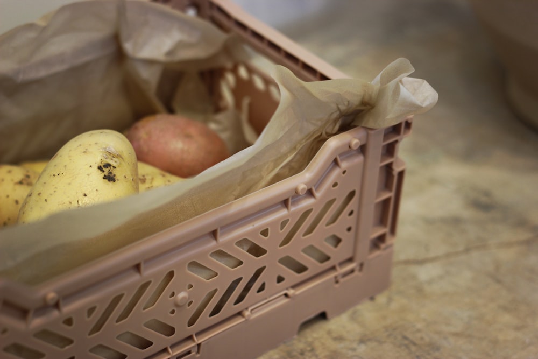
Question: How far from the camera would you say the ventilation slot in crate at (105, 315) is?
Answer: 48.1 centimetres

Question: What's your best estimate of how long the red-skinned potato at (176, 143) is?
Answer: 7.3 centimetres

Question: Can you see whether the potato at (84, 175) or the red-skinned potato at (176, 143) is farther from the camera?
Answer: The red-skinned potato

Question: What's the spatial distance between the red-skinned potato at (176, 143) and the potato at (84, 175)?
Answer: 10.9 centimetres

